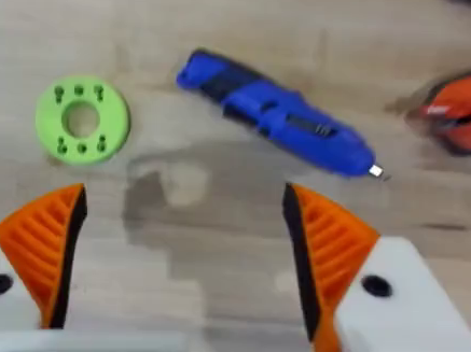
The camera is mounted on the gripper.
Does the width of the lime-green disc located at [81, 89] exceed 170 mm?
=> No
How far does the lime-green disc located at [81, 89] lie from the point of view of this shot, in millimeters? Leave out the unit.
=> 389
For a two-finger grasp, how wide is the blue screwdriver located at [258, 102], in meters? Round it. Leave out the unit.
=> 0.05
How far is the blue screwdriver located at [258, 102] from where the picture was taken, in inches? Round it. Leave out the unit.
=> 14
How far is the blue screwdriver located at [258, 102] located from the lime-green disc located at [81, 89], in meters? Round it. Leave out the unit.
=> 0.17
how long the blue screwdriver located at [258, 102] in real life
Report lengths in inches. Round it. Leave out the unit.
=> 9
